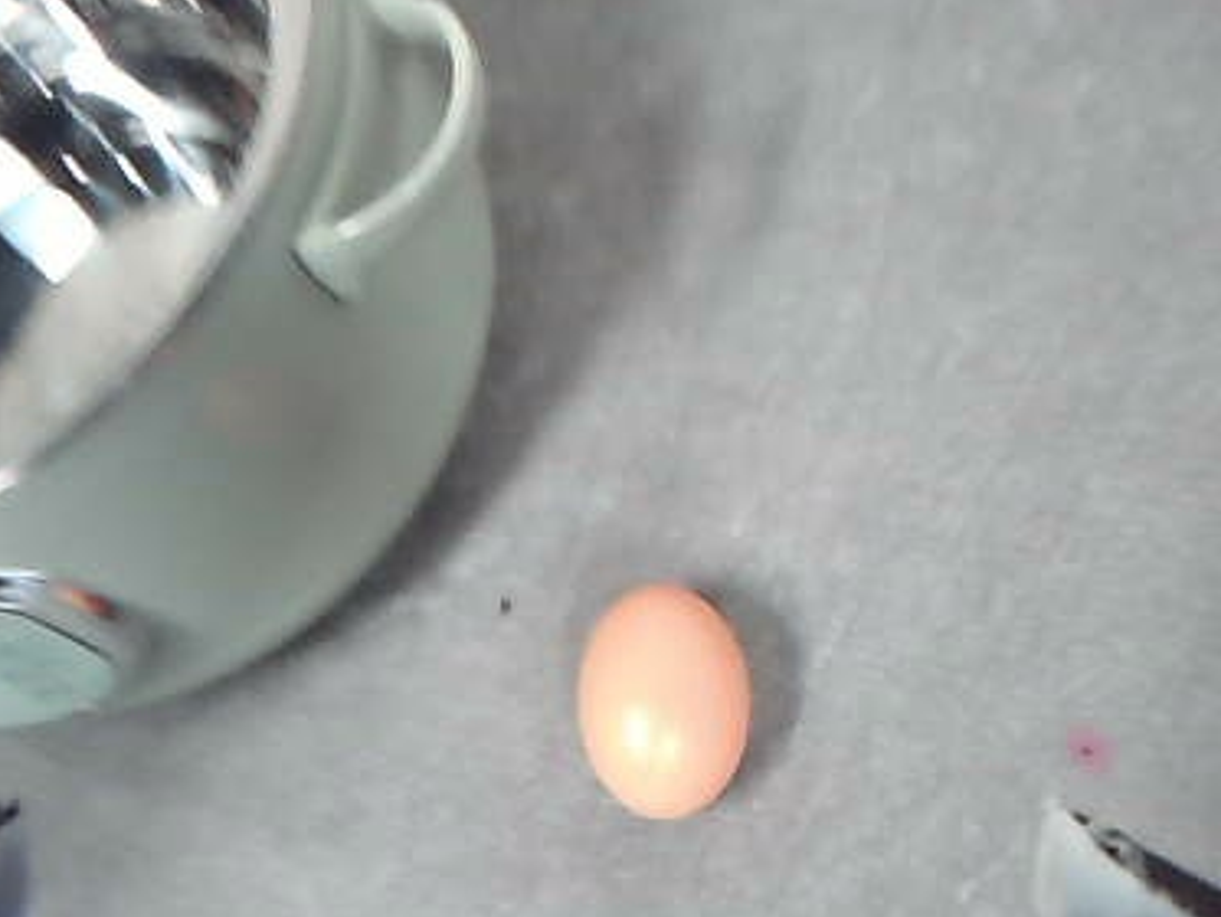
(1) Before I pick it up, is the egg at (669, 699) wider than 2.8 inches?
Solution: No.
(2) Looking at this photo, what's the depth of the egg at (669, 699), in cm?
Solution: 35.2
